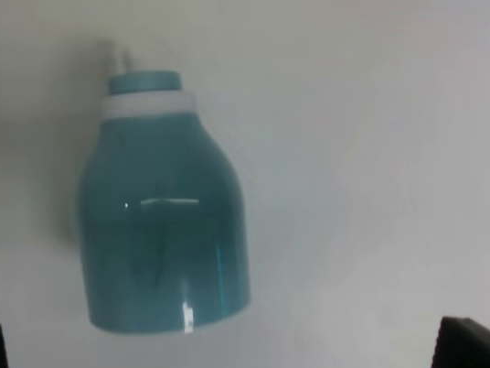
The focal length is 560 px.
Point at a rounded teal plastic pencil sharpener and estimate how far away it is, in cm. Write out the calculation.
Position in the image: (161, 238)
Edge pixels: (151, 70), (169, 330)
Apparent size = √((169 − 151)² + (330 − 70)²) = 261 px
Real size ≈ 8.8 cm
Distance from the camera = focal length × real size ÷ apparent size = 560 × 8.8 ÷ 261 = 18.9 cm
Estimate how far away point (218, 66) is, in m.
0.264
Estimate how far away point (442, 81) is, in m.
0.274
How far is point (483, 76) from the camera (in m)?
0.276
